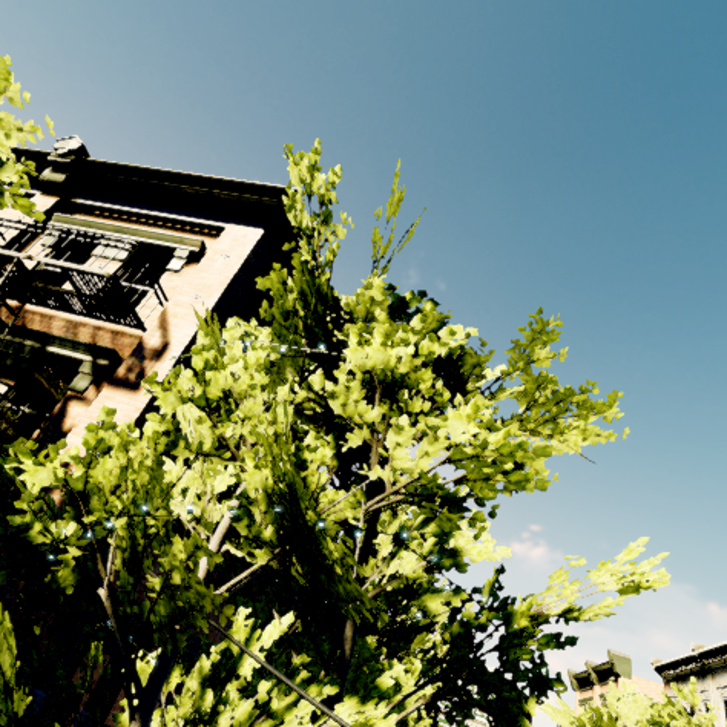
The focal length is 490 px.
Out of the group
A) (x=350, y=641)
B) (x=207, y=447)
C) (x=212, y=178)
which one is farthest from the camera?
(x=212, y=178)

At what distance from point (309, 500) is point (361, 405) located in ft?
3.38

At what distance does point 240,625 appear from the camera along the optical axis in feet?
18.6

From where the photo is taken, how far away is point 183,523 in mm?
6250

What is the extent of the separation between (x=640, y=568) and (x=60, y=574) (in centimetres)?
514

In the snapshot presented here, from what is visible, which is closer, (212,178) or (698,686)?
(212,178)

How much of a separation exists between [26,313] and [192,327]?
3492mm

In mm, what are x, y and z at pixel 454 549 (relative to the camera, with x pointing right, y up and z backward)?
(923, -1876, -5123)

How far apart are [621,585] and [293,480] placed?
3039mm

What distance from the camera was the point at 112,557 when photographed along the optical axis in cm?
457

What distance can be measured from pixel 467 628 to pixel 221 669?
3.39 m

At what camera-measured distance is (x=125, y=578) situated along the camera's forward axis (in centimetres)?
460

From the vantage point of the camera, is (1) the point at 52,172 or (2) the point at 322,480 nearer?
(2) the point at 322,480

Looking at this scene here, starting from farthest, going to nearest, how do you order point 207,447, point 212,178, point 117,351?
point 212,178 > point 117,351 > point 207,447

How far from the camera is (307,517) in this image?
4.58 meters

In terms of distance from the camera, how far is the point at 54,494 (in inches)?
265

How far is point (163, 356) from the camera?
809 cm

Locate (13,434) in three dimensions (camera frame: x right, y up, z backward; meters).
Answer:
(-5.52, -1.10, -7.73)

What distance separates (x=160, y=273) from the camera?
9.87 metres

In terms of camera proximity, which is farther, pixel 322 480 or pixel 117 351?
pixel 117 351

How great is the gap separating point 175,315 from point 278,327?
3396 millimetres

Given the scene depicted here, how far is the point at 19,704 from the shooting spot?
3.61 m

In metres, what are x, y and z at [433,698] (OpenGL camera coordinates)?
(0.72, -3.46, -5.33)
